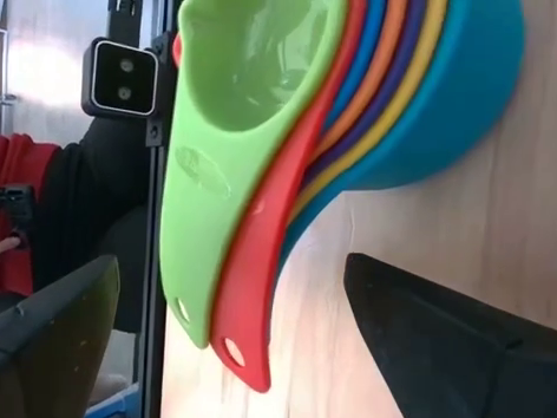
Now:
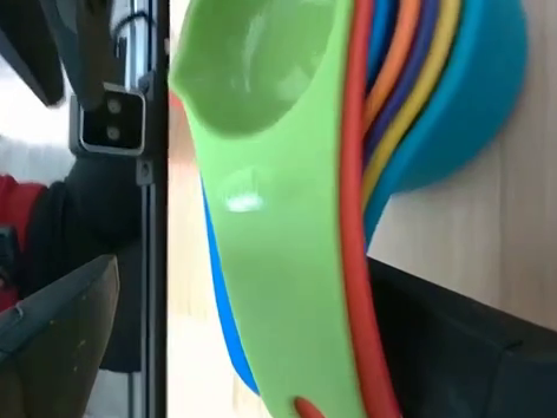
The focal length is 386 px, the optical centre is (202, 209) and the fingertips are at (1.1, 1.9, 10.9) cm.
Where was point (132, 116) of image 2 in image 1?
[145, 78]
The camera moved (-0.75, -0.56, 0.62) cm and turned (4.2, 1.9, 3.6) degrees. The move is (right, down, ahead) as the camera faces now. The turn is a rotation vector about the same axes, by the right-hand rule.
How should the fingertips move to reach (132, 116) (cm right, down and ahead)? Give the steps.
In image 1: (145, 78)
Lens distortion: small
Corrected for the turn = (145, 78) rotated by (-4.2, -1.9, -3.6) degrees = (126, 112)
Shift in x = 126 - 132 = -6 px, too small to triangulate
Estimated depth ≈ 25.0 cm
Right of the camera = (x - centre x) · depth / focal length = (132 - 202) · 25.0 / 386 = -4.5 cm
Down from the camera = (y - centre y) · depth / focal length = (116 - 209) · 25.0 / 386 = -6.0 cm
Offset = (right, down, depth) - fingertips = (-4.5, -6.0, 25.0) - (1.1, 1.9, 10.9) = (-5.6, -7.9, 14.1) cm
Between the fingers? no
